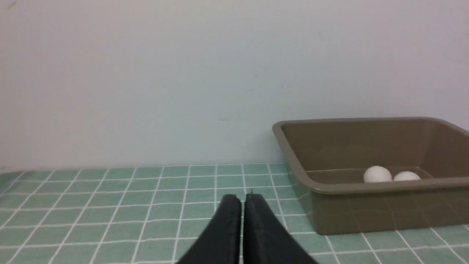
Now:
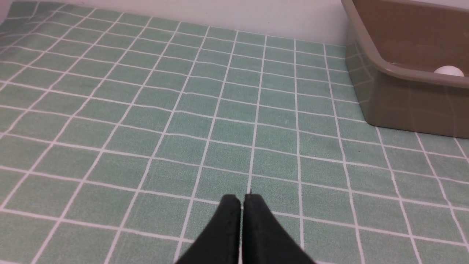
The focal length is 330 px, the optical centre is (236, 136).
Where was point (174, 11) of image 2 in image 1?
[128, 160]
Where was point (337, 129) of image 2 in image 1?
hidden
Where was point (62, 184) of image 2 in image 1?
out of view
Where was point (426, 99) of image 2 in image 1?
[358, 204]
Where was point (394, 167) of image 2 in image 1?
out of view
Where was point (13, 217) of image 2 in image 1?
out of view
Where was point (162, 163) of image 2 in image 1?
out of view
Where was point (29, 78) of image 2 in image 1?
out of view
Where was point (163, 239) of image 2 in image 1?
out of view
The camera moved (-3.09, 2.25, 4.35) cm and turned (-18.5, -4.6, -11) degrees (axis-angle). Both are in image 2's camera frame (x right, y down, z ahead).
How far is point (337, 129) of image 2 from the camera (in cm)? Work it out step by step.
Match in image 1: hidden, so can't triangulate
Estimated depth ≈ 39.5 cm
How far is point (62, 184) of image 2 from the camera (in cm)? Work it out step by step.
Match in image 1: out of view, so can't triangulate
Estimated depth ≈ 27.8 cm
